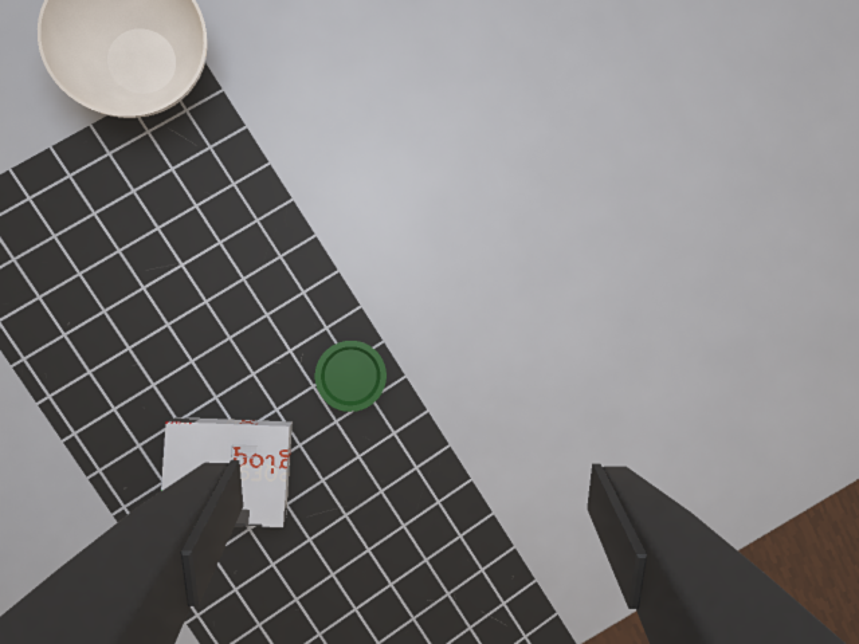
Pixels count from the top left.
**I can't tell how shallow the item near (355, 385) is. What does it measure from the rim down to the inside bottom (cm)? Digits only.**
0.6

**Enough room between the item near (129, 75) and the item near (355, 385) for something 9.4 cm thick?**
yes

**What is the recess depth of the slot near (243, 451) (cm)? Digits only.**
0.4

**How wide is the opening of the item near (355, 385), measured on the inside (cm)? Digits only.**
4.3

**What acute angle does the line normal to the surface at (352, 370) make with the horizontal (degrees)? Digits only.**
90

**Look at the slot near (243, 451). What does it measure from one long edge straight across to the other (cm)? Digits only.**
0.9

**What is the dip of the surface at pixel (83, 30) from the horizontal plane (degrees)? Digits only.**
46

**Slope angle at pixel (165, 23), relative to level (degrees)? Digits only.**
41

